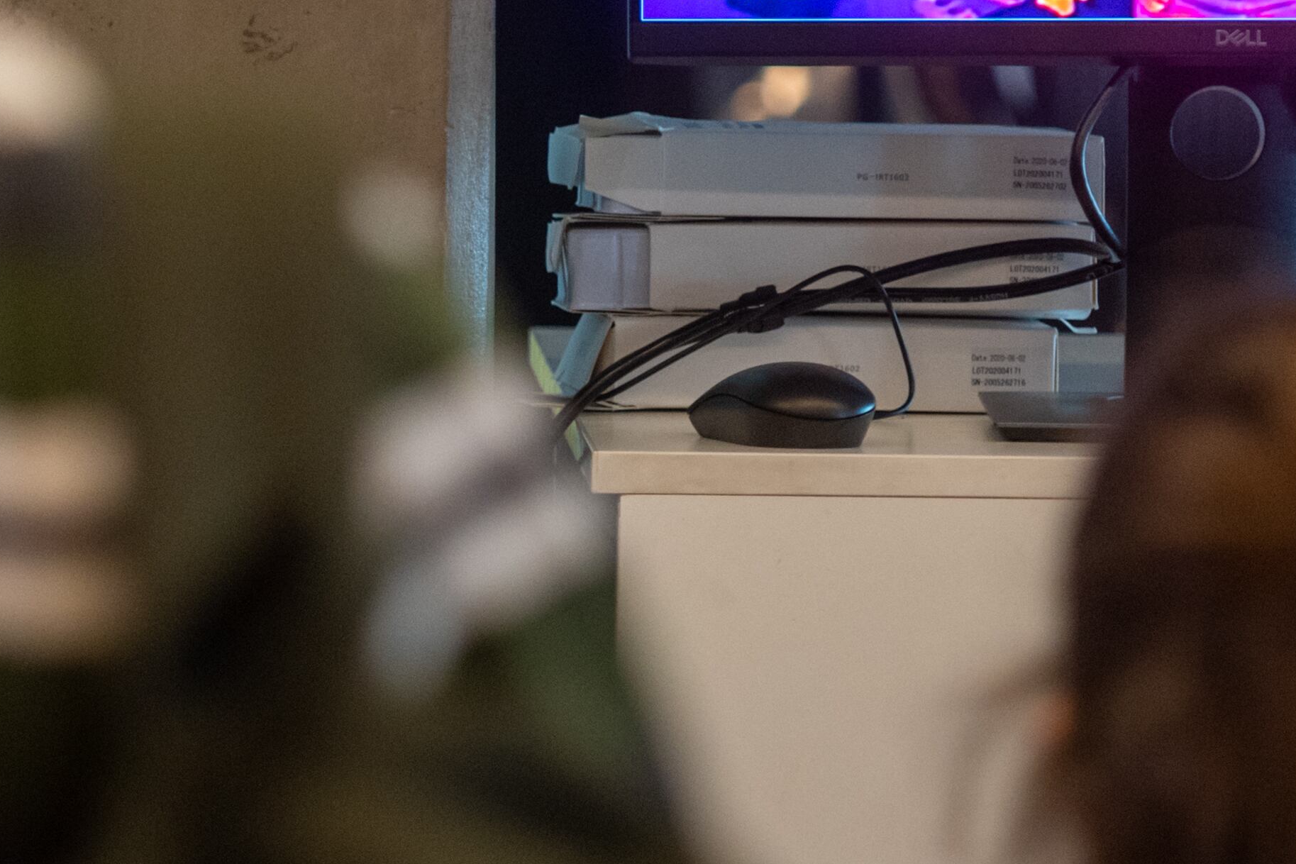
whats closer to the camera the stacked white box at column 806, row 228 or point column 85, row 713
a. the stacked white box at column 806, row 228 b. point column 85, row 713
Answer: b. point column 85, row 713
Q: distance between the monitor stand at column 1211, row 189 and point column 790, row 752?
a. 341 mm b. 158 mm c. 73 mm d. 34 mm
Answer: a. 341 mm
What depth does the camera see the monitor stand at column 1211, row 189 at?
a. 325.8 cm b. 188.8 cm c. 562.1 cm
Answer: b. 188.8 cm
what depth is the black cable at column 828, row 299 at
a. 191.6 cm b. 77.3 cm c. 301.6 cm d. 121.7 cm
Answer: a. 191.6 cm
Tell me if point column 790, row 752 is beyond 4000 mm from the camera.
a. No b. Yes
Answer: a. No
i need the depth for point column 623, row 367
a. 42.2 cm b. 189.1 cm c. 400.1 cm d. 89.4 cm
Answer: b. 189.1 cm
